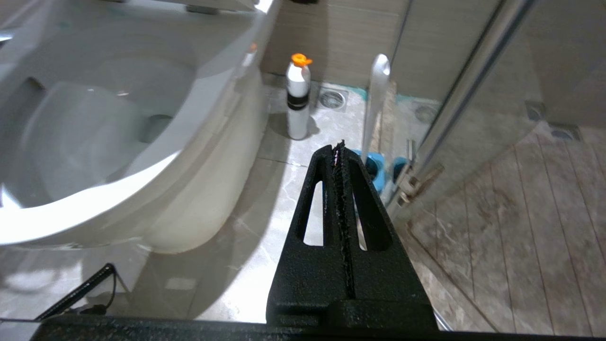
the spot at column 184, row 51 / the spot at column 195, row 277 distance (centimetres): 48.6
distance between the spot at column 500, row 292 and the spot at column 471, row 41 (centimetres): 58.6
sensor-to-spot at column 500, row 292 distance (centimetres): 65.4
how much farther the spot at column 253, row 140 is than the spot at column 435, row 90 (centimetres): 41.6
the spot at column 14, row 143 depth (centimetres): 45.7
